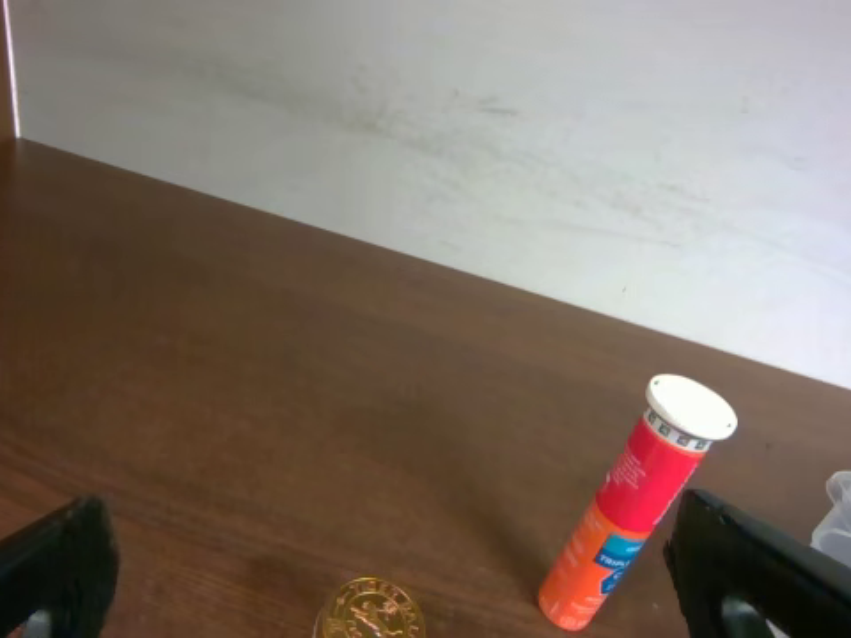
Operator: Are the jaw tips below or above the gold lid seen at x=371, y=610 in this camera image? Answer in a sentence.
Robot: In the camera image, the jaw tips are above the gold lid seen at x=371, y=610.
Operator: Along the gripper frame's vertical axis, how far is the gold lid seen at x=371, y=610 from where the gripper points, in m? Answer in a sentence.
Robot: For the arm to point straight at the gold lid seen at x=371, y=610, its up/down shift in the gripper's own frame is 0.161m down.
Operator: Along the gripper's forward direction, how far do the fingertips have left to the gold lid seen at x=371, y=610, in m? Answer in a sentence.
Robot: The gripper's remaining advance to be level with the gold lid seen at x=371, y=610 is 0.105m.
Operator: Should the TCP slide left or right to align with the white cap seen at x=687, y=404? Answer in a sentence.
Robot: The side of the gripper that the white cap seen at x=687, y=404 is on is the right.
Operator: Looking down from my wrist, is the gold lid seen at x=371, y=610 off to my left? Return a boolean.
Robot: true
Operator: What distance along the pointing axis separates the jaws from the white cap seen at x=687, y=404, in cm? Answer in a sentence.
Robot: The approach-axis offset between the TCP and the white cap seen at x=687, y=404 is 10.8cm.
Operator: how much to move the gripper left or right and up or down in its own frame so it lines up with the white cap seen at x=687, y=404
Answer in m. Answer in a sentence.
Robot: To line the gripper up with the white cap seen at x=687, y=404 in its own frame, it should move 0.108m right and 0.051m down.
